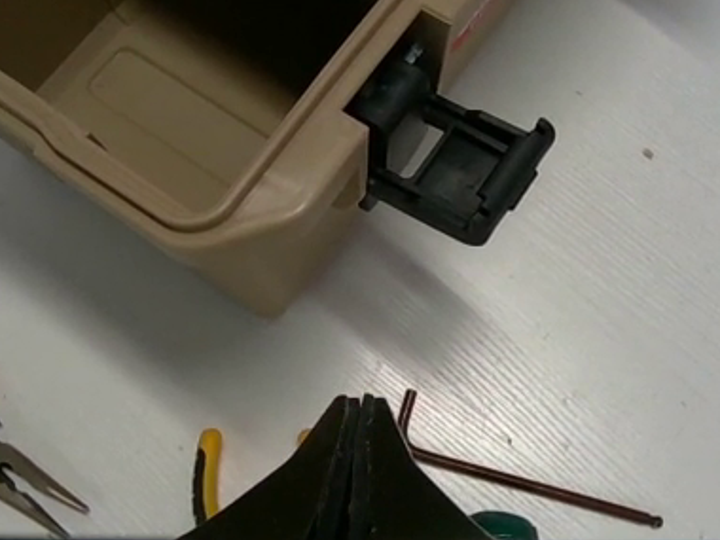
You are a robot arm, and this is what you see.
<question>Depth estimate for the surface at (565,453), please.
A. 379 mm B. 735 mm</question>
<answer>A. 379 mm</answer>
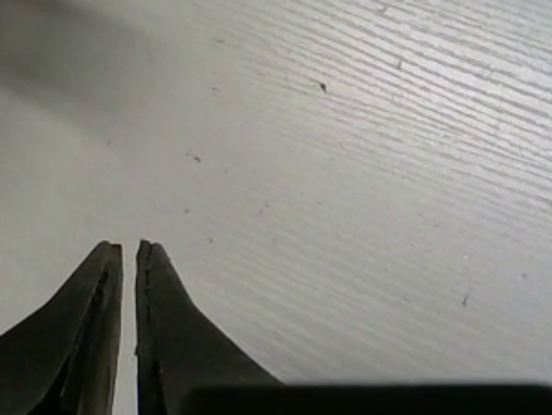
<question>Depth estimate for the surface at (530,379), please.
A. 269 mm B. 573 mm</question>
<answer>A. 269 mm</answer>
